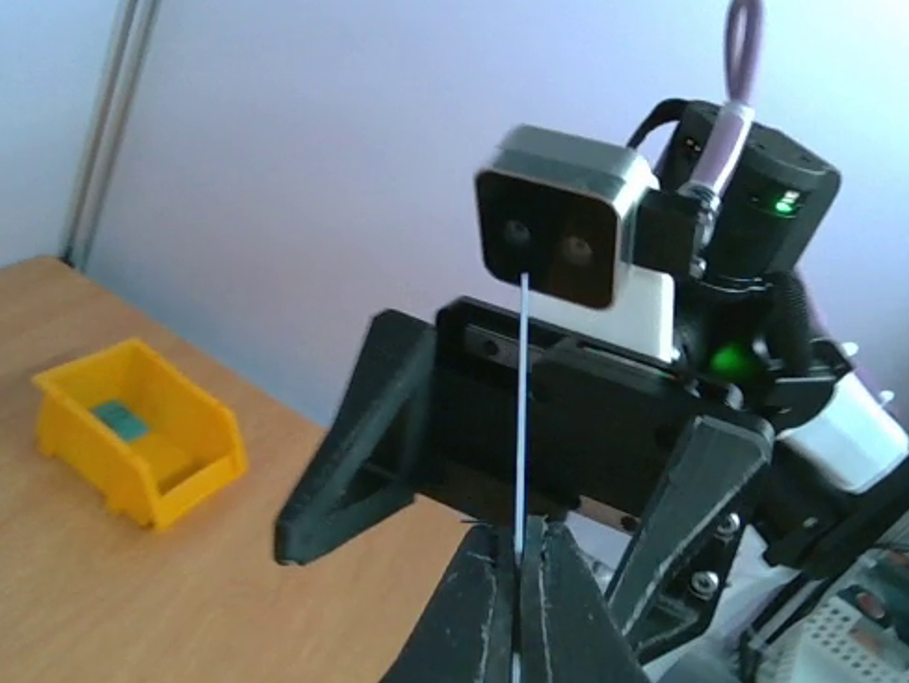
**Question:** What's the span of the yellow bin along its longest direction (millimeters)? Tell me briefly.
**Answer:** Probably 186 mm.

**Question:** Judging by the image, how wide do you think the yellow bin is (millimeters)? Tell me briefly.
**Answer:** Somewhere near 131 mm.

